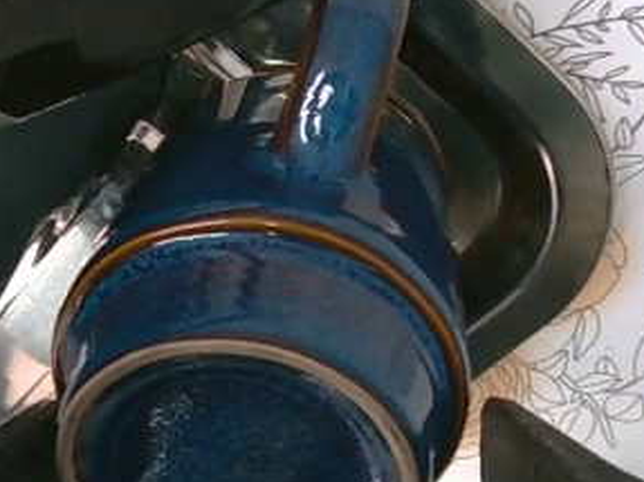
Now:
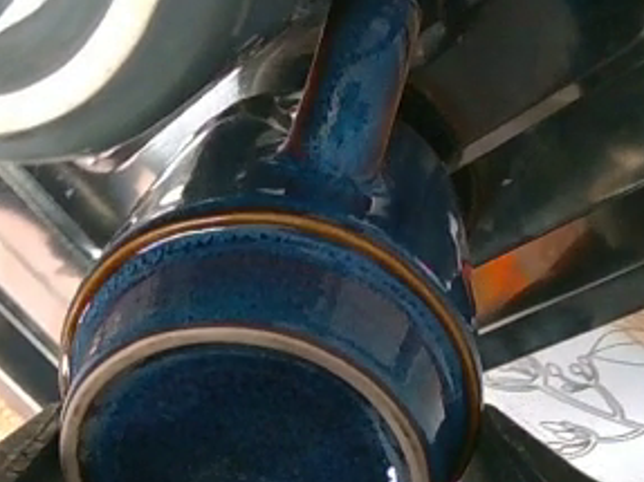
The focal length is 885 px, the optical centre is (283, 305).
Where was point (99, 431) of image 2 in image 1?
moved
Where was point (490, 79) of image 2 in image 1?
hidden
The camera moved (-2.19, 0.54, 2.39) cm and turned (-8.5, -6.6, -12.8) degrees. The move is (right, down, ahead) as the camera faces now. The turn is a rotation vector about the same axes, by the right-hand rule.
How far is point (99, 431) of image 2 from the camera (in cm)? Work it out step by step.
In image 1: it moved, so can't triangulate
Depth by eye ≈ 11.8 cm
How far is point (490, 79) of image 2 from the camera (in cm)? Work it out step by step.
In image 1: hidden, so can't triangulate
Depth by eye ≈ 16.7 cm
